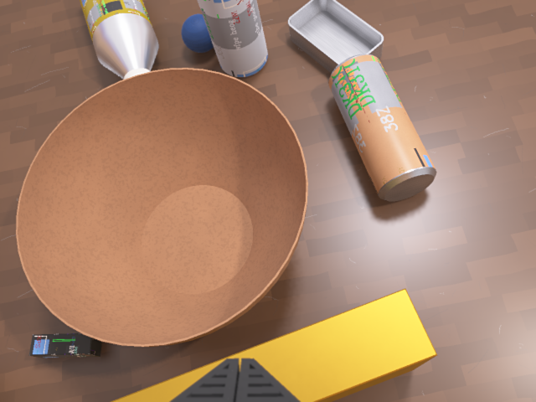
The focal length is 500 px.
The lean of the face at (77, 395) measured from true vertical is 90°.
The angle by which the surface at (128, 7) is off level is 36°.
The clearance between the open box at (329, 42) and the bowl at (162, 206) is 126 millimetres.
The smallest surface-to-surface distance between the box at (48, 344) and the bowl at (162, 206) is 42 millimetres.
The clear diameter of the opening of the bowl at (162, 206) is 219 millimetres.
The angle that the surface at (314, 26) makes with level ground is 0°.
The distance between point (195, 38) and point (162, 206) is 182 millimetres.
